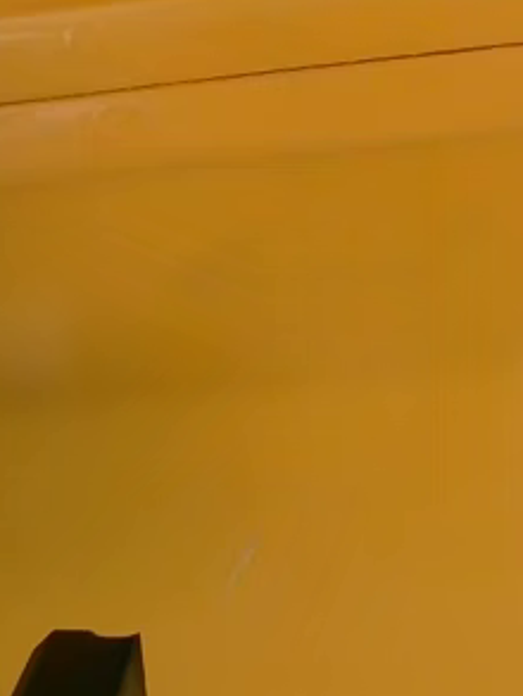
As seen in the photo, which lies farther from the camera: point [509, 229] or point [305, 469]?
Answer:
point [305, 469]
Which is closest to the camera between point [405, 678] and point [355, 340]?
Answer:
point [355, 340]
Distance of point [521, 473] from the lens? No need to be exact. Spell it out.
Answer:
twenty-seven centimetres
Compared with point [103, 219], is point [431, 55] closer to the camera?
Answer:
yes
